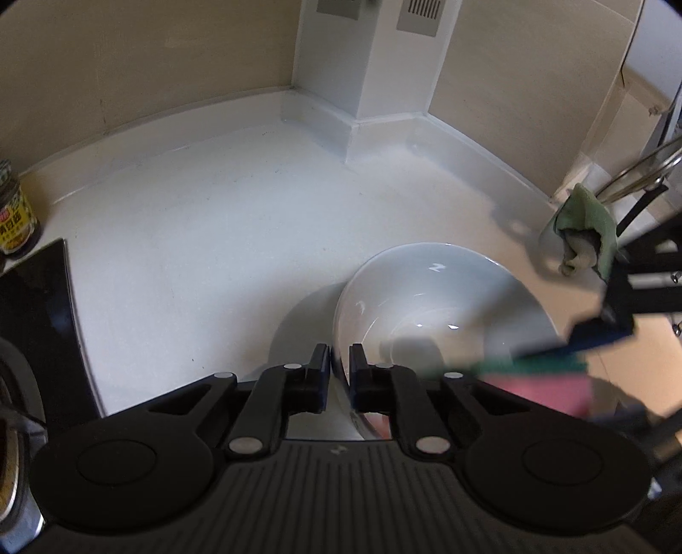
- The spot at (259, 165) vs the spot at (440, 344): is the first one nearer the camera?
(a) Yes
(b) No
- (b)
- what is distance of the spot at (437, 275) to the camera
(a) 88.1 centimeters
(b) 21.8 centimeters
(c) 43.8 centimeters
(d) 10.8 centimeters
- (b)
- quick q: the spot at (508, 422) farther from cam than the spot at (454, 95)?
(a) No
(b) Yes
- (a)
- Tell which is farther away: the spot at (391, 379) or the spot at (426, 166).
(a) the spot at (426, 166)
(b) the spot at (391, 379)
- (a)
